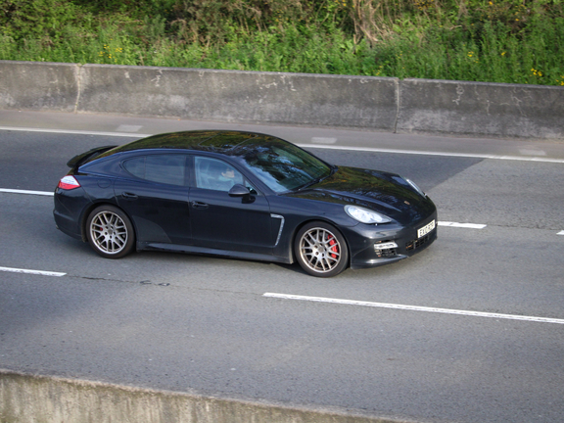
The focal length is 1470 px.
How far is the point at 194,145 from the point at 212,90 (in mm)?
13451

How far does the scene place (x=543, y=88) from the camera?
26.8m

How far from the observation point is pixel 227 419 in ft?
32.3

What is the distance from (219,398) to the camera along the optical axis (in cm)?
990

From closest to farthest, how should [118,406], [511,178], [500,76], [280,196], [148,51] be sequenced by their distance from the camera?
[118,406] → [280,196] → [511,178] → [500,76] → [148,51]

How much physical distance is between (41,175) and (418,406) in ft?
47.2

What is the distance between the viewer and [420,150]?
2633 centimetres

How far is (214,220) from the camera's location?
54.3 ft

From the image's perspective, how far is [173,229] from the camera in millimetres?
17024

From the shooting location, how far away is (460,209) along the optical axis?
20.5 m

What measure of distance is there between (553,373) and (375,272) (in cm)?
470

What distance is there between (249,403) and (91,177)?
28.1 ft

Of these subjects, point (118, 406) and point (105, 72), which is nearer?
point (118, 406)

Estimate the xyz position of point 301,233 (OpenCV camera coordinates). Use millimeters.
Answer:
(208, 240, 15943)

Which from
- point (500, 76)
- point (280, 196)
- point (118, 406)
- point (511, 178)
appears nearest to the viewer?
point (118, 406)

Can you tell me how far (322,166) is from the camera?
59.8 feet

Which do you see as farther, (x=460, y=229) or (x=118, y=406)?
(x=460, y=229)

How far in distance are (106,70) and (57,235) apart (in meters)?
12.8

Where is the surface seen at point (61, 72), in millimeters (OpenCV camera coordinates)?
(-4879, -3062, 32361)

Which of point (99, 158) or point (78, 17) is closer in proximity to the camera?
point (99, 158)

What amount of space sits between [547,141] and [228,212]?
11.9m

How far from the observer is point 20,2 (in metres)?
38.7

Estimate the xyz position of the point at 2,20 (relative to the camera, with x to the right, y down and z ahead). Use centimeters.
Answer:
(-752, -515, 3940)
